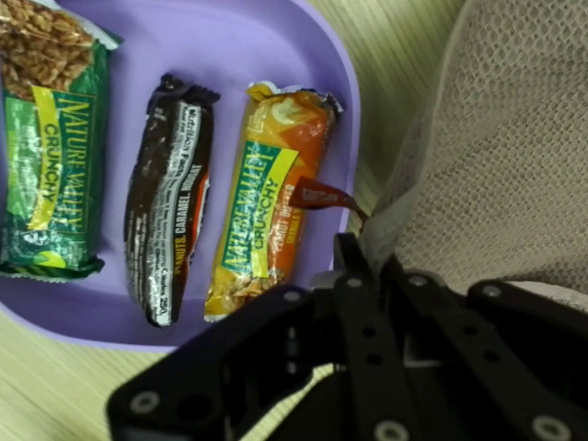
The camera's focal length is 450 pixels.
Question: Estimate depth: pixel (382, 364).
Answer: 8.6 cm

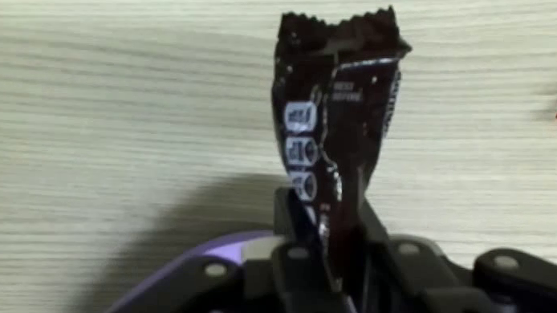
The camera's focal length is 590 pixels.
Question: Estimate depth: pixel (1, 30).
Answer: 22.9 cm

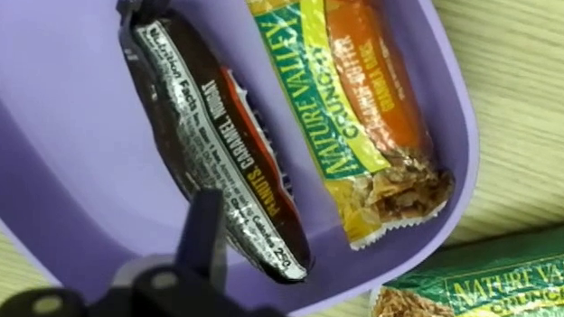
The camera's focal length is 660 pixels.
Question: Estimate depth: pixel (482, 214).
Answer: 27.2 cm

